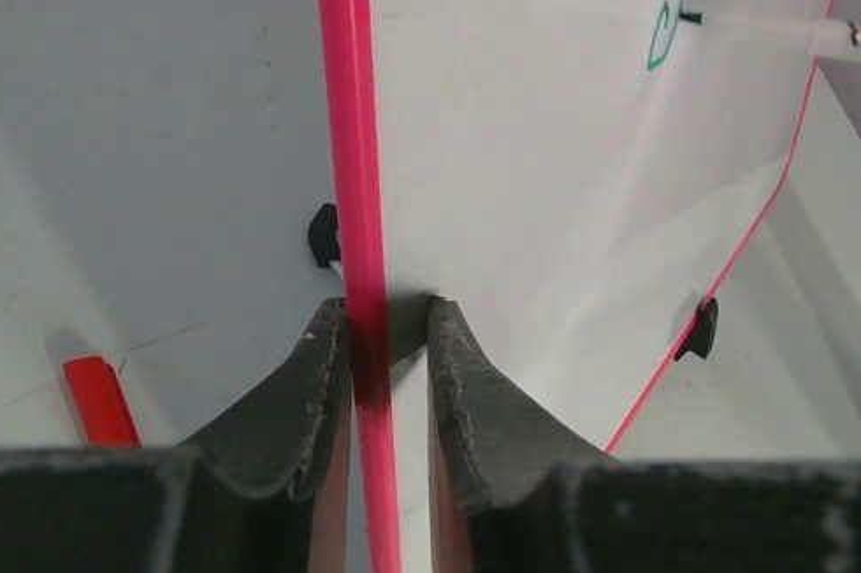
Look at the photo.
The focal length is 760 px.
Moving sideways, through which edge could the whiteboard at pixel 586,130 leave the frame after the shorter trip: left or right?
right
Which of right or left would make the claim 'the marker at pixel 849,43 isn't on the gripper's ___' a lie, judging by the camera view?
right
